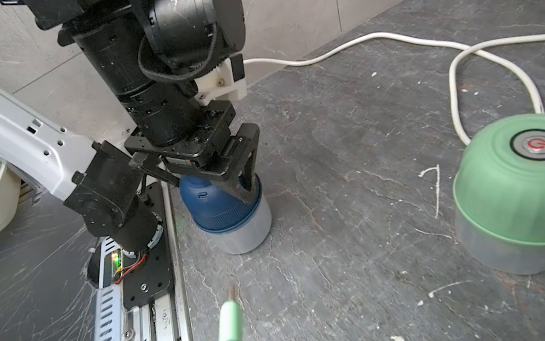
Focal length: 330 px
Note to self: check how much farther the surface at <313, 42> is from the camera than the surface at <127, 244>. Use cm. 31.8 cm.
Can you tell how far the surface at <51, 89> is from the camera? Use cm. 59.7 cm.
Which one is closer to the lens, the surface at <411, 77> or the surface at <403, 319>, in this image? The surface at <403, 319>.
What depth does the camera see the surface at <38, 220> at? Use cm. 58.3 cm.
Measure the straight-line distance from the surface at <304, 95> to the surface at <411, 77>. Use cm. 16.2 cm.
